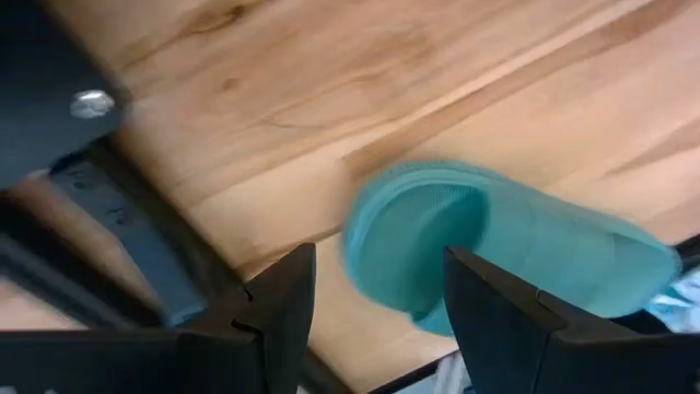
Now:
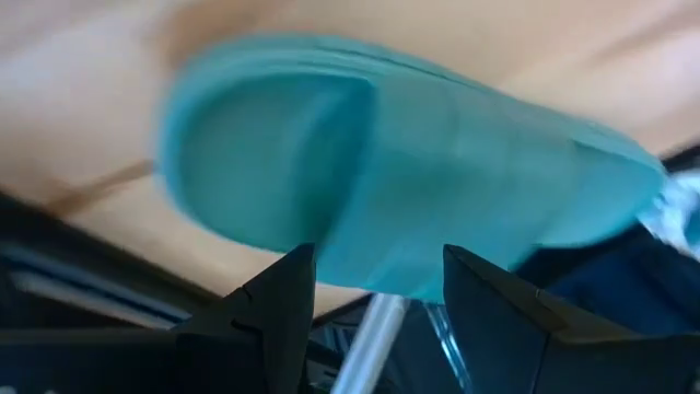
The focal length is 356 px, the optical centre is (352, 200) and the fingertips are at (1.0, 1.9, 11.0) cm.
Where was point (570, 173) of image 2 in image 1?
[608, 254]
